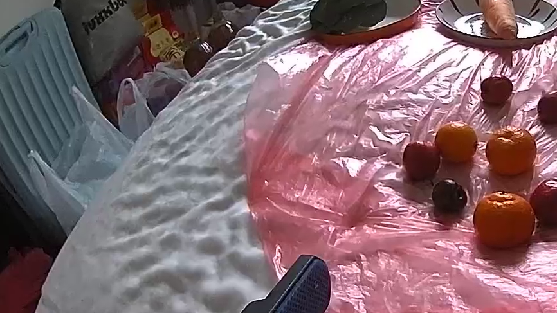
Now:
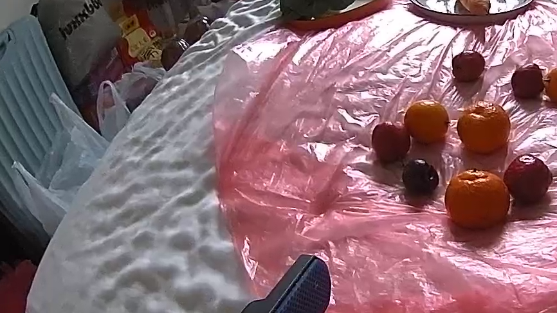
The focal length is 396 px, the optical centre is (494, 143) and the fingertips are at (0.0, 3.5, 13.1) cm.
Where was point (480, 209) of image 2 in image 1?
[507, 230]
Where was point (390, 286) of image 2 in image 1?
[420, 299]
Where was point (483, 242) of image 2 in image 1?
[509, 261]
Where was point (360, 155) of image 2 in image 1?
[391, 172]
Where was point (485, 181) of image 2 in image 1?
[513, 203]
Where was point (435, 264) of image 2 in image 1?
[464, 280]
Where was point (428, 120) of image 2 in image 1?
[457, 141]
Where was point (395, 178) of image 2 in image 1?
[424, 196]
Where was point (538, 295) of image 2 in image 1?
out of view
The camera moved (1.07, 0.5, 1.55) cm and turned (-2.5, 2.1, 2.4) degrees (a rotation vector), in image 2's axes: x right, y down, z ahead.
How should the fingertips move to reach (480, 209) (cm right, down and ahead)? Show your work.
Same point in image 1: (507, 230)
Lens distortion: small
Without the rotation = (507, 230) rotated by (2.5, -2.1, -2.4) degrees = (496, 212)
Shift in x = 496 − 480 = 16 px
Pixels from centre = 496 − 494 = 2 px
Depth = (focal length × move right − pixels from centre × move ahead) / shift = (396 × 1.07 − 2 × 1.55) / 16 = (423.72 − 3.1) / 16 = 420.62 / 16 = 26.3 cm
Right of the camera = (x − centre x) × depth / focal length = (480 − 494) × 26.3 / 396 = -0.9 cm
Down from the camera = (y − centre y) × depth / focal length = (209 − 143) × 26.3 / 396 = 4.4 cm
From the fingertips = (right, down, depth) − fingertips = (-0.9, 4.4, 26.3) − (0.0, 3.5, 13.1) = (-0.9, 0.9, 13.2) cm
Between the fingers? no
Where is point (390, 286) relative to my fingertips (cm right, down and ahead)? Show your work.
Same point in image 1: (420, 299)
Lens distortion: too large to triangulate
Depth ≈ 22.3 cm
Right of the camera ≈ -6.3 cm
Down from the camera ≈ 8.7 cm
From the fingertips = (right, down, depth) − fingertips = (-6.3, 8.7, 22.3) − (0.0, 3.5, 13.1) = (-6.3, 5.2, 9.2) cm
Between the fingers? no
